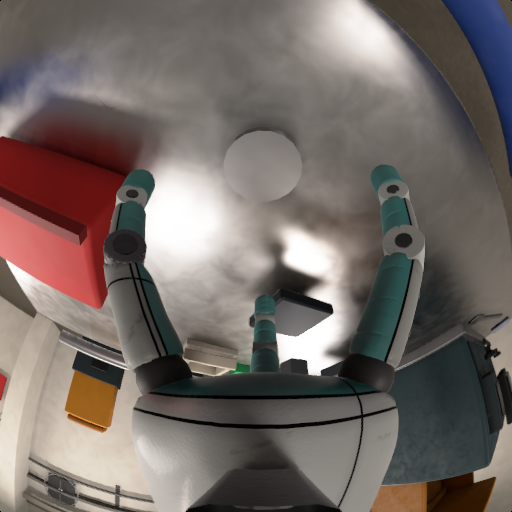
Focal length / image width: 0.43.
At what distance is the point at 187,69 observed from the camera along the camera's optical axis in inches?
5.03

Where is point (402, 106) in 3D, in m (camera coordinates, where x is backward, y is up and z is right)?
(-0.138, 0.141, 0.138)

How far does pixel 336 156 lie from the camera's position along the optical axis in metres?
0.184

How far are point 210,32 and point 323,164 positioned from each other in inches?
6.32

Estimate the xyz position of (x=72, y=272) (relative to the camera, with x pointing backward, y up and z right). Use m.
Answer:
(-0.177, -0.018, -0.199)

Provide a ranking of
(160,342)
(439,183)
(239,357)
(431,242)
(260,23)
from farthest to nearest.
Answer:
(239,357), (431,242), (439,183), (260,23), (160,342)

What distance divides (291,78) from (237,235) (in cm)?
17.9

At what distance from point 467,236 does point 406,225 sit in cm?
35.3

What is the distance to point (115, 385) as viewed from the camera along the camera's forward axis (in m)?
2.271

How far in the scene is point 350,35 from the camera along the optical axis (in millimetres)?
99

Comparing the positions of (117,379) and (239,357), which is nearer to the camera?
(239,357)

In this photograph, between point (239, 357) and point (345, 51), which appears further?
point (239, 357)

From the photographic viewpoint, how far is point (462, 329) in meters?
0.464

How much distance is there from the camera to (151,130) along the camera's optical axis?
0.543 feet

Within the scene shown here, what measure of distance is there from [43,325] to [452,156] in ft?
17.644

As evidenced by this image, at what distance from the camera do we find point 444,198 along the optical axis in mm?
201

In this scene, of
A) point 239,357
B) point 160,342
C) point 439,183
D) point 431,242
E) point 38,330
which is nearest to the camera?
point 160,342

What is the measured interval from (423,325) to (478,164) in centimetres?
47.9

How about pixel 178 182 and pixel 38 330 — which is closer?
pixel 178 182

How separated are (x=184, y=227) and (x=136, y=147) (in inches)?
4.32

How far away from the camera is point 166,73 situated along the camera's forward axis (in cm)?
12.8

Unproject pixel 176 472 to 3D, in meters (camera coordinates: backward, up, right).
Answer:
(-0.023, -0.038, -0.014)

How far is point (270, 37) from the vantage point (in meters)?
0.109
